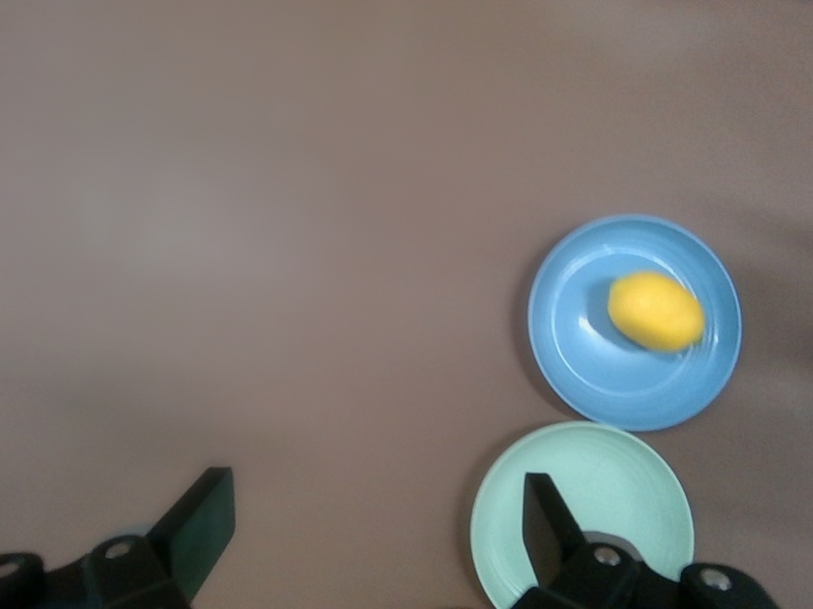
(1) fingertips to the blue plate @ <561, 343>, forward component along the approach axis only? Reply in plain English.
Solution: Close to 30.0 centimeters.
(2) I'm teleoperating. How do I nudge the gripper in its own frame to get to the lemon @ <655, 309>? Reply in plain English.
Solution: The lemon @ <655, 309> is 21.7 centimeters to the right, 4.0 centimeters up and 25.7 centimeters forward.
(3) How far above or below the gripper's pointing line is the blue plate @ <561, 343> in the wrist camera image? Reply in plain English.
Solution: Roughly 0.5 centimeters up.
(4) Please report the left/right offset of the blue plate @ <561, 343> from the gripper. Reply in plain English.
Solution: Something like 15.1 centimeters to the right.
